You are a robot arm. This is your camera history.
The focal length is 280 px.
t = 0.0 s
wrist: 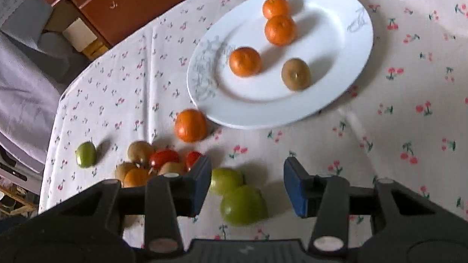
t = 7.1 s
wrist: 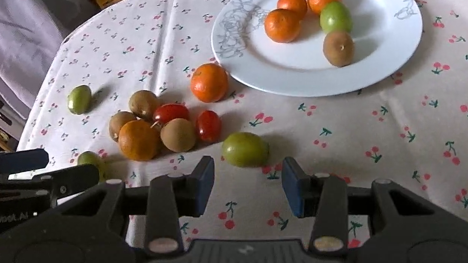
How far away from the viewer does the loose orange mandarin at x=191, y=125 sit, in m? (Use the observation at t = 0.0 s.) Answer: It's 0.255 meters away.
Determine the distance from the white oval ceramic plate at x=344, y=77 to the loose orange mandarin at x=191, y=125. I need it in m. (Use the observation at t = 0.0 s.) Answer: I get 0.142 meters.
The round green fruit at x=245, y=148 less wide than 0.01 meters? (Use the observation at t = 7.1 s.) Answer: No
